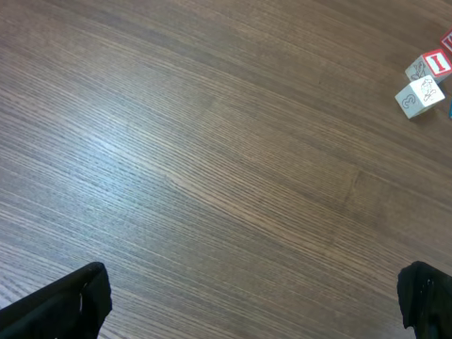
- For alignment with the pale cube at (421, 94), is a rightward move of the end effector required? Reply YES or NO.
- YES.
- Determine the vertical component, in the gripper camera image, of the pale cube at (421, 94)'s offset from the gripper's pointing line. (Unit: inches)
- 0.2 in up in the tool frame.
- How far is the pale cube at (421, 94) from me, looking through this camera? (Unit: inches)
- Roughly 12.3 in.
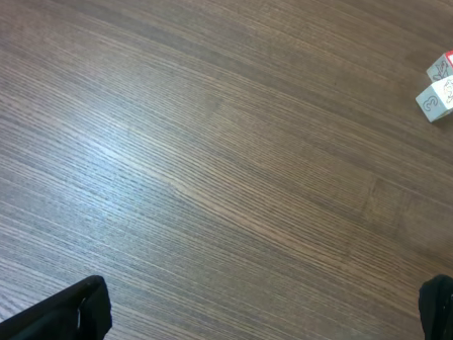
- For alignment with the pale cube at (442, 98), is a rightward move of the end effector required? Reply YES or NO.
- YES.
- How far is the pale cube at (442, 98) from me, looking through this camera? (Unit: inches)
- Roughly 12.4 in.
